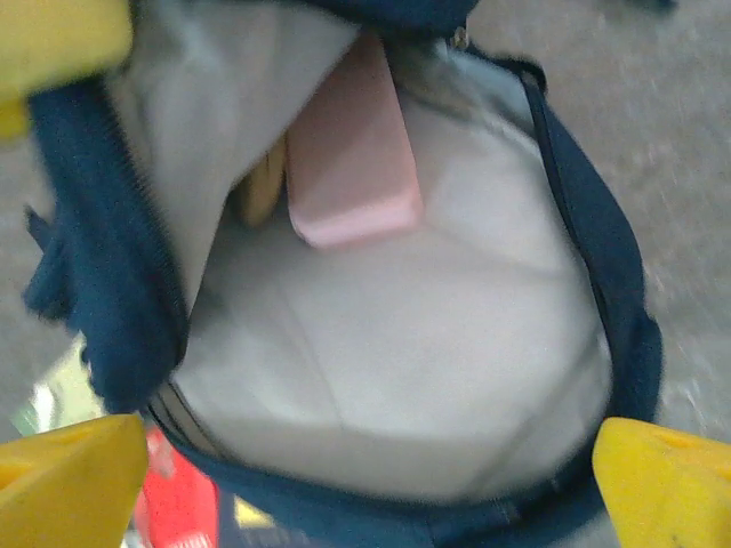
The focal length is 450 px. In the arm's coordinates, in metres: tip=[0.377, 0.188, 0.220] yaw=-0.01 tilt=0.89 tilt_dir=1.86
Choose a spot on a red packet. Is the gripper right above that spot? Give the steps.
Red packet: pixel (177, 502)
Where the gripper would land: (485, 445)
Error right in the image ~ -0.216 m
Error up in the image ~ -0.038 m
Image right, in the arm's axes = (cos(yaw), sin(yaw)) = (cos(-0.01), sin(-0.01)) = (1.000, -0.010)
Image up, in the arm's axes = (-sin(yaw), cos(yaw)) = (0.010, 1.000)
Move = error right * image right + error up * image up = -0.216 * (1.000, -0.010) + (-0.038) * (0.010, 1.000) = (-0.216, -0.036) m
New position = tip + move = (0.377, 0.188) + (-0.216, -0.036) = (0.161, 0.152) m
Distance to move = sqrt((-0.216)**2 + (-0.036)**2) = 0.219 m
Lined up (within 0.02 m)? 0.219 >= 0.02, so no
